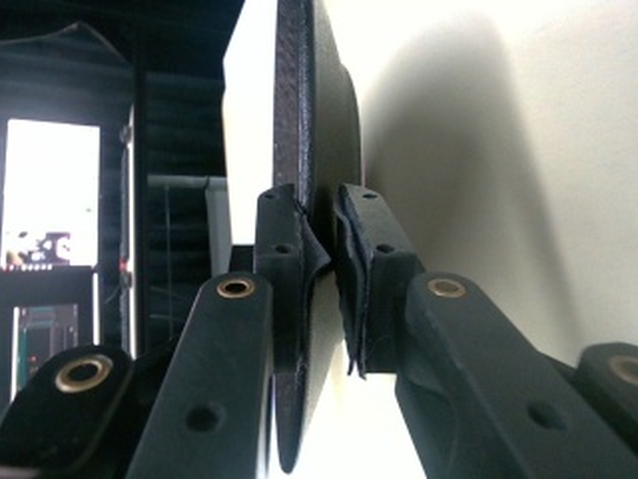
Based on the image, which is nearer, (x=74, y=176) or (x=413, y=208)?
(x=413, y=208)

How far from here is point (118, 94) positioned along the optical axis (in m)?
1.95

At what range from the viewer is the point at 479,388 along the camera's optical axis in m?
0.06

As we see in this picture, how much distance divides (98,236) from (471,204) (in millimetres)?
1929

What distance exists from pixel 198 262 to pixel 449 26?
1.84 meters

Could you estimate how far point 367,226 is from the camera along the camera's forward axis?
9.7 cm

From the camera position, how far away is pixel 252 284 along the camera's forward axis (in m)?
0.08

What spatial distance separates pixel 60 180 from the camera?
5.702ft

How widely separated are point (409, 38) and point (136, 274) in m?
1.33

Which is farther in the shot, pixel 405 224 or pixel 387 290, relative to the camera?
pixel 405 224

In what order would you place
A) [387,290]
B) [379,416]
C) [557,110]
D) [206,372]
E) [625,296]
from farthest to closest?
[379,416] > [557,110] > [625,296] > [387,290] > [206,372]

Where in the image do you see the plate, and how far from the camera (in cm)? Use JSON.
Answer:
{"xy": [306, 120], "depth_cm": 12.9}

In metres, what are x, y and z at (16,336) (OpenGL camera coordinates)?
(-1.182, -0.379, -1.595)

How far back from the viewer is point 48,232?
1.69 metres

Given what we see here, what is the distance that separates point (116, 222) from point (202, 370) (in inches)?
79.37

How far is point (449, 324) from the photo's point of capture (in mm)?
70

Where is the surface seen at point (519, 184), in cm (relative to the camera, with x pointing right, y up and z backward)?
(8.1, 2.2, -18.1)

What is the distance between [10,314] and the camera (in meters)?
1.59
